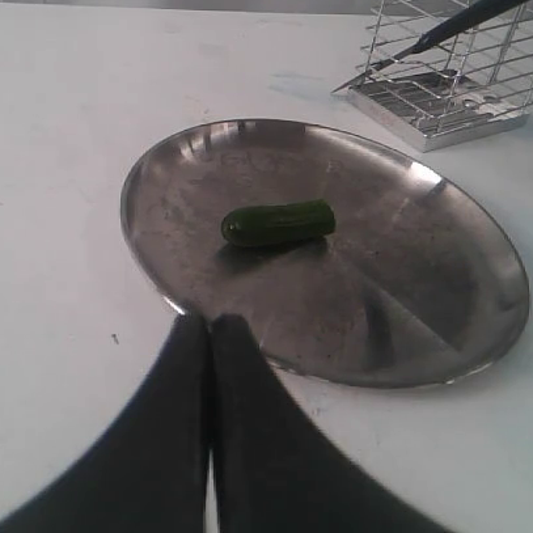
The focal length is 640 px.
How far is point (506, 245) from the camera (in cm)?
43.1
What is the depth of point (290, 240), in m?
0.408
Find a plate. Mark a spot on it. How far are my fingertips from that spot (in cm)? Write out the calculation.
Where the fingertips would meet: at (210, 360), depth ~ 12.0 cm
Plate: at (410, 297), depth ~ 38.9 cm
Ahead = object depth - fingertip depth = 38.9 - 12.0 = 26.9 cm
Right of the fingertips ~ 12.4 cm
Down from the fingertips ~ 3.3 cm
Total distance = sqrt(ahead**2 + right**2 + down**2) = sqrt(26.9**2 + 12.4**2 + 3.3**2) = 29.8 cm
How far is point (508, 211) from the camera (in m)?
0.496
